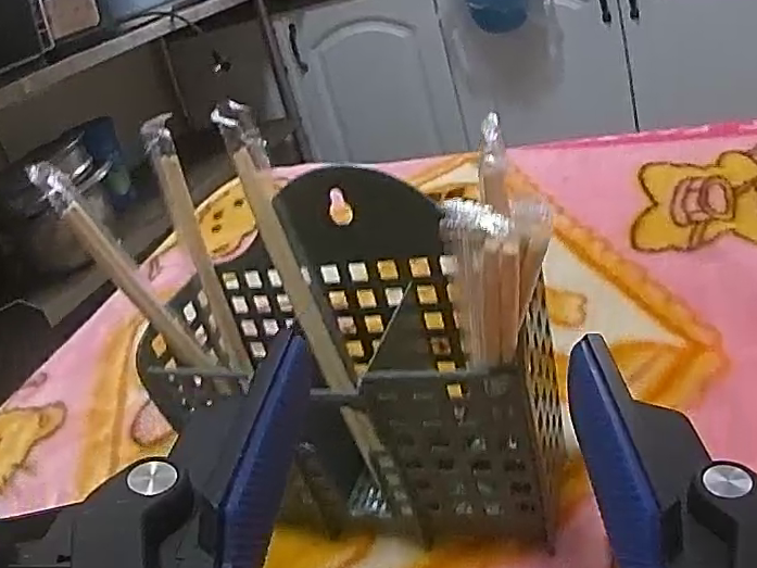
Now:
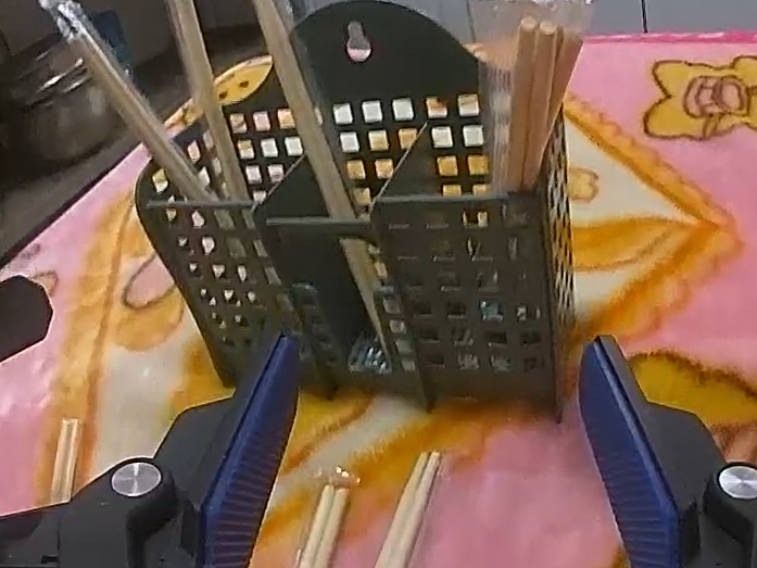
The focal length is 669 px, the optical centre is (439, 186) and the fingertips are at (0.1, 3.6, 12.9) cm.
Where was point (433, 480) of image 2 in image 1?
out of view
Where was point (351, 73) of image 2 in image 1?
[335, 237]
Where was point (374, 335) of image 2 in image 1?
[372, 479]
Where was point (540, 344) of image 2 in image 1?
[530, 492]
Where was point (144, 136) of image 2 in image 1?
[138, 300]
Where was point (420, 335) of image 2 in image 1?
[415, 485]
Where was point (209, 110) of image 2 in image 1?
[201, 269]
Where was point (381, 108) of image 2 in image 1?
[367, 268]
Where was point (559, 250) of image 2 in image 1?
[547, 383]
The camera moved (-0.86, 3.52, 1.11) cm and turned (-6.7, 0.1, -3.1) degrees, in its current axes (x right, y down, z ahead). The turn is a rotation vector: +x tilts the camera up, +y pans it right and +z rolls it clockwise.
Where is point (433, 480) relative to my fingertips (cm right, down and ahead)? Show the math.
Same point in image 1: out of view, so can't triangulate
Depth by eye ~ 24.5 cm
Right of the camera ~ -0.2 cm
Down from the camera ~ 11.6 cm
Offset = (right, down, depth) - fingertips = (-0.2, 11.6, 24.5) - (0.1, 3.6, 12.9) = (-0.3, 8.0, 11.6) cm
If I closed now, would that point be between the fingertips? no
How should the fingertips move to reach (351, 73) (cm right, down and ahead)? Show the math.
Same point in image 1: (335, 237)
Lens distortion: small
Corrected for the turn = (335, 237) rotated by (6.7, -0.1, 3.1) degrees = (333, 153)
Disparity in y = 153 - 73 = 80 px
Pixels from centre = 153 - 186 = -33 px
Depth = (focal length * move down - pixels from centre * move ahead) / disparity = (669 * 3.52 - (-33) * 1.11) / 80 = (2354.88 - (-36.63)) / 80 = 2391.51 / 80 = 29.9 cm
Right of the camera ~ -4.0 cm
Down from the camera ~ -5.2 cm
Offset = (right, down, depth) - fingertips = (-4.0, -5.2, 29.9) - (0.1, 3.6, 12.9) = (-4.1, -8.8, 17.0) cm
If I closed now, would that point be between the fingertips? no
